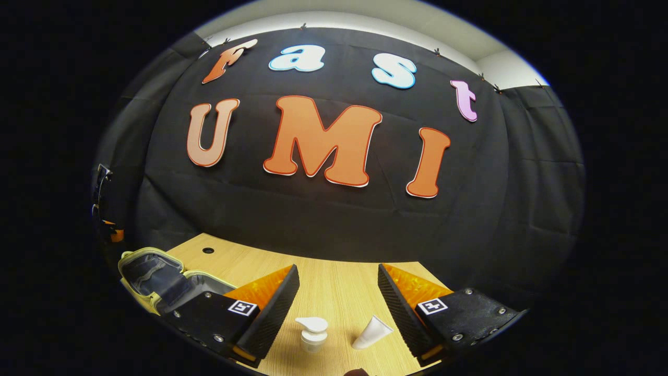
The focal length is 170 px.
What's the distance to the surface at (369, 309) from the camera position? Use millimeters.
395 millimeters
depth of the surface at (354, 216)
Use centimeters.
60.9 centimeters
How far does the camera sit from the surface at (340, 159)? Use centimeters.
54.5 centimeters
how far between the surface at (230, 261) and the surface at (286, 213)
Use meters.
0.322 meters
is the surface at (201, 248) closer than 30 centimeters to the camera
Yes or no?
no
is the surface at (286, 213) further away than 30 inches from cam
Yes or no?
no
